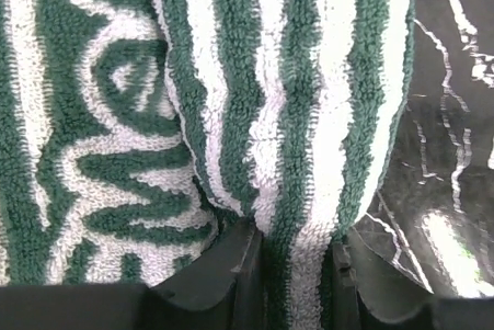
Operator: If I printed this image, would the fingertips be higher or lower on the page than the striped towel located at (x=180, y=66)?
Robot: lower
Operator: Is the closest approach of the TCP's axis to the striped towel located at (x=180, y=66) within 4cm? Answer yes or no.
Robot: no
